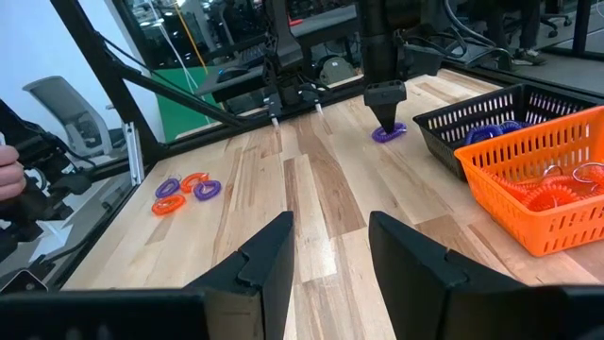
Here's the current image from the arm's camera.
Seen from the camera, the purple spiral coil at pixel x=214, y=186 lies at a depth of 51.8 cm.
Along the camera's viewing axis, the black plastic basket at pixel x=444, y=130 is 40.7 cm out.
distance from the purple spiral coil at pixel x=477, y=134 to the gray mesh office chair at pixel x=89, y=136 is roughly 293.2 cm
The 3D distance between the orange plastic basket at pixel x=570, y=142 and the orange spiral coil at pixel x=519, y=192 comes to 9.1 cm.
